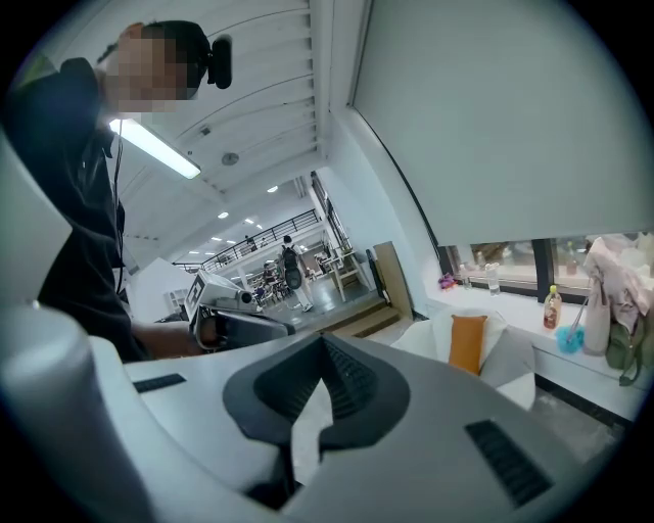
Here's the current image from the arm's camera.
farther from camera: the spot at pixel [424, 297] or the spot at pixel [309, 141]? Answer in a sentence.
Of the spot at pixel [424, 297] and the spot at pixel [309, 141], the more remote from the camera is the spot at pixel [309, 141].
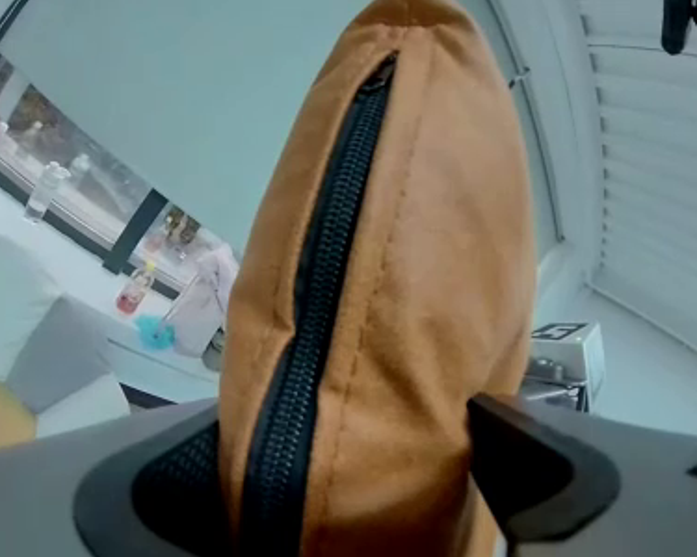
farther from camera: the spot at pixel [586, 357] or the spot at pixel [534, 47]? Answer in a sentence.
Of the spot at pixel [586, 357] and the spot at pixel [534, 47], the more remote from the camera is the spot at pixel [534, 47].
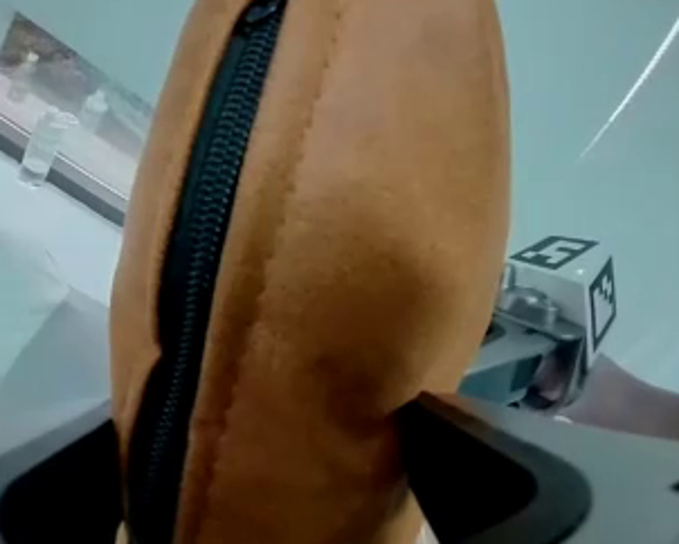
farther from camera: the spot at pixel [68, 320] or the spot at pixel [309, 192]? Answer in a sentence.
Of the spot at pixel [68, 320] and the spot at pixel [309, 192], the more remote from the camera is the spot at pixel [68, 320].
